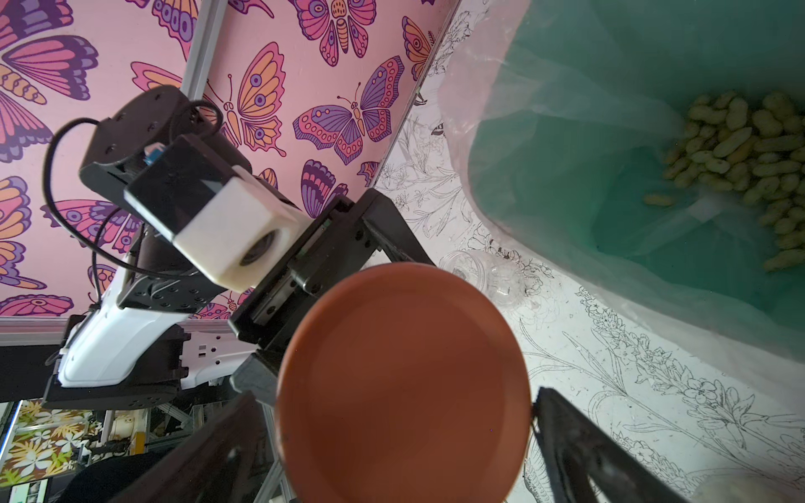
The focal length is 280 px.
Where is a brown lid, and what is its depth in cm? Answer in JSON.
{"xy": [401, 382], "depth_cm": 8.8}
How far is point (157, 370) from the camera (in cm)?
36.5
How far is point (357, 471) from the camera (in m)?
0.08
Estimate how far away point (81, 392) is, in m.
0.30
